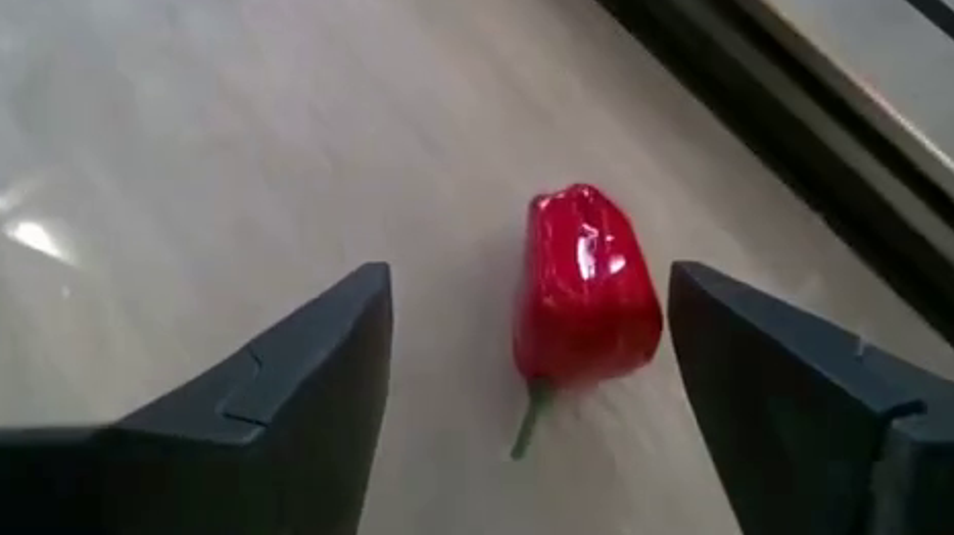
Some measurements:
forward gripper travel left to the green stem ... 8 millimetres
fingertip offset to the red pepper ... 7 millimetres to the right, 8 millimetres down, 0 millimetres forward
